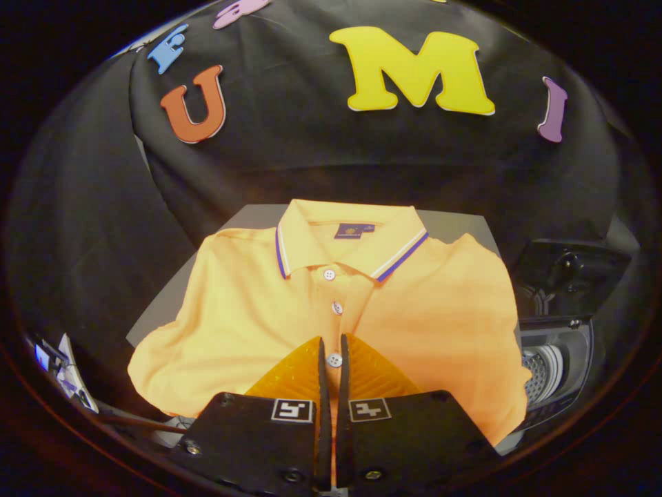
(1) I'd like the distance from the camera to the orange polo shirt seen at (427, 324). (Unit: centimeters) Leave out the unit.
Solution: 14.8
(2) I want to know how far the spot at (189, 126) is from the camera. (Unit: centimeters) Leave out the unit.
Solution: 49.9
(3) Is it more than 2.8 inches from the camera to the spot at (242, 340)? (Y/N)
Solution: Y
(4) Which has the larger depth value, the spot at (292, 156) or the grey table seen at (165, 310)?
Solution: spot at (292, 156)
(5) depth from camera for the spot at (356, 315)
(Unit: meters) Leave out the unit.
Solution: 0.168
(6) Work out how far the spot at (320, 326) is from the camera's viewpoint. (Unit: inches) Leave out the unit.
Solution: 6.4
